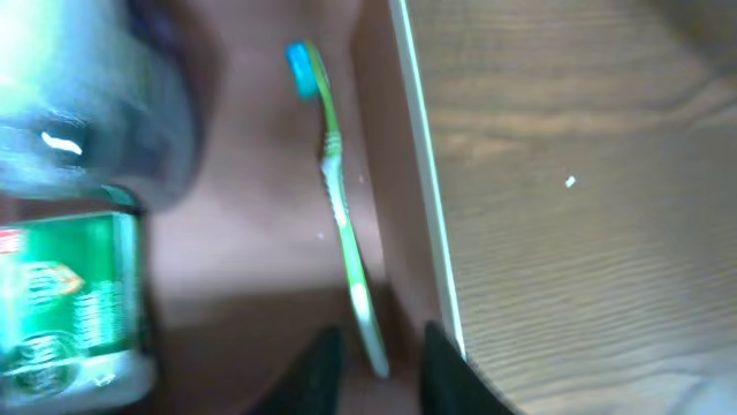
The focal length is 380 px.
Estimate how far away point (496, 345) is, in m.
0.232
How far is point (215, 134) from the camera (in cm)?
20.6
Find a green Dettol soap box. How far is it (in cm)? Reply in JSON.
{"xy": [75, 364], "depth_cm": 15.8}
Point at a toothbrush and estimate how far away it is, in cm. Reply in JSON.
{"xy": [303, 55], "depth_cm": 21.0}
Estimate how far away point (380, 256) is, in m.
0.220
